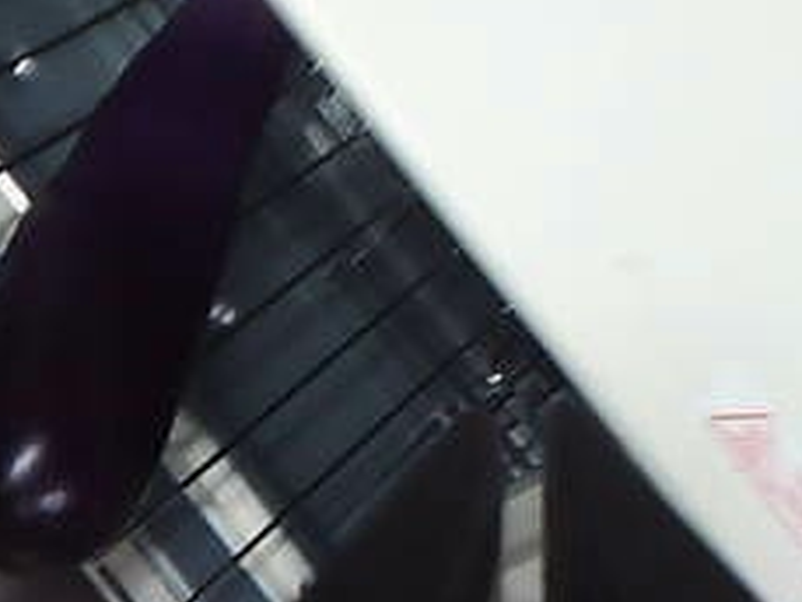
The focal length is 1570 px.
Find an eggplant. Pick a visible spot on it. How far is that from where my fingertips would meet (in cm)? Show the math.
Where the fingertips would meet: at (527, 454), depth: about 12.3 cm
Eggplant: at (85, 334), depth: about 36.4 cm
Forward = object depth - fingertip depth = 36.4 - 12.3 = 24.1 cm
Right of the fingertips: about -10.0 cm
Down from the fingertips: about 3.0 cm
Straight-line distance = sqrt(forward^2 + right^2 + down^2) = sqrt(24.1^2 + (-10.0)^2 + 3.0^2) = 26.3 cm
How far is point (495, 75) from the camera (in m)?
0.346
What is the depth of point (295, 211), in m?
0.480
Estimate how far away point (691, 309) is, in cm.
34.5
